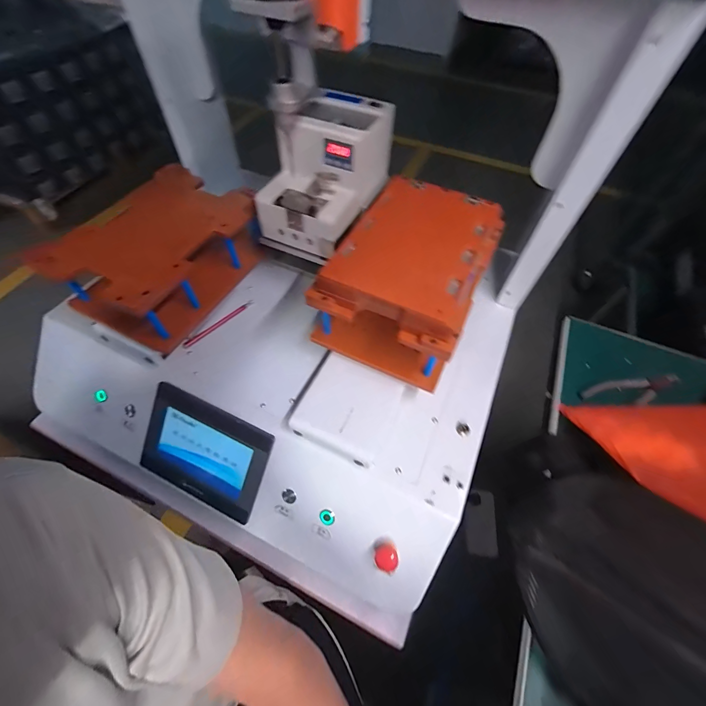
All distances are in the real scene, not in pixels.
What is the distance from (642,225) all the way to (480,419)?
150.4 centimetres

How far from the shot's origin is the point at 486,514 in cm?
102.9

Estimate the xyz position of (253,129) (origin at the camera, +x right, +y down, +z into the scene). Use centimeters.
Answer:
(-21.9, -49.4, 74.0)

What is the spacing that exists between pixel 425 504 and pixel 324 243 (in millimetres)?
380

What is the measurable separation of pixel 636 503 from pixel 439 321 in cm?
27.9

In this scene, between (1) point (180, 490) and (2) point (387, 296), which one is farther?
(1) point (180, 490)

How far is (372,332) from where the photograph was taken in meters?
0.478

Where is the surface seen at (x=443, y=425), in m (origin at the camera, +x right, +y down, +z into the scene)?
(0.127, 0.102, 0.468)

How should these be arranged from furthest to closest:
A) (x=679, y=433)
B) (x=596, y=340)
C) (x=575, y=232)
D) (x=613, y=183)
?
(x=575, y=232) → (x=613, y=183) → (x=596, y=340) → (x=679, y=433)

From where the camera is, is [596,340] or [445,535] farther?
[596,340]

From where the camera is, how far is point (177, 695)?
0.333m

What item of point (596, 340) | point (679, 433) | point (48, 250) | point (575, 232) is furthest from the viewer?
point (575, 232)

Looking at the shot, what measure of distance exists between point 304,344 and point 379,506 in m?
0.263

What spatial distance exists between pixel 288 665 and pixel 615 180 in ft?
6.233

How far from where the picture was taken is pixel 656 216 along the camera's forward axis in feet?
4.421

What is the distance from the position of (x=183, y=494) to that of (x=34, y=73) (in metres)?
1.991

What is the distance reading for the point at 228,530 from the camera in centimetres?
54.6

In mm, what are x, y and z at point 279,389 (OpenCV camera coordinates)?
(-110, 55, 497)

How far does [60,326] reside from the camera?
21.35 inches

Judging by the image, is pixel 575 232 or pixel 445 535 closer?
pixel 445 535

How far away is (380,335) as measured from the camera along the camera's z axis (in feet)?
1.558

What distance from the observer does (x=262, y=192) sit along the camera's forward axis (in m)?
0.492

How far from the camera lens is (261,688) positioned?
281 millimetres
